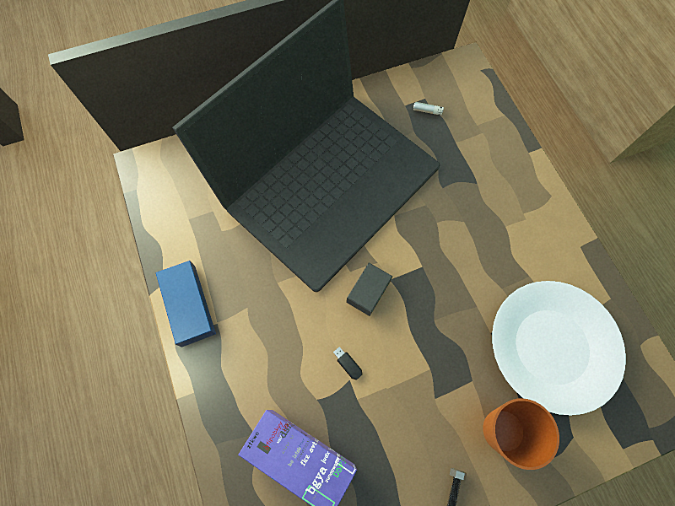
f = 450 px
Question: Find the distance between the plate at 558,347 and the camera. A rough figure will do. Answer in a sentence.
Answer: The distance from the camera to the plate at 558,347 comes out to 652 millimetres.

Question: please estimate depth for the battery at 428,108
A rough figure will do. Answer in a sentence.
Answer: In this image, the depth of the battery at 428,108 is roughly 778 millimetres.

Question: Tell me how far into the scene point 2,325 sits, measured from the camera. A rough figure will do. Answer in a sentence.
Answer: Point 2,325 has a depth from the camera of 1550 millimetres.

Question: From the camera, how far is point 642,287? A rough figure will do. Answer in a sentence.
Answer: The picture puts point 642,287 at a depth of 1629 millimetres.

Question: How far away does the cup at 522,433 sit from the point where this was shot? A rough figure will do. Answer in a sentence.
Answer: From the viewpoint of this photo, the cup at 522,433 is 612 millimetres away.

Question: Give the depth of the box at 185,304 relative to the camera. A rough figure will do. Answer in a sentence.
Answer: The camera depth at the box at 185,304 is 640 millimetres.

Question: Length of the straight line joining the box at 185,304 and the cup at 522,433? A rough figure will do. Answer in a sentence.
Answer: The cup at 522,433 lies at a distance from the box at 185,304 of about 503 millimetres.

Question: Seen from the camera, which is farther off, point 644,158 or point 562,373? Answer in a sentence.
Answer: Of point 644,158 and point 562,373, the one with the larger depth is point 644,158.

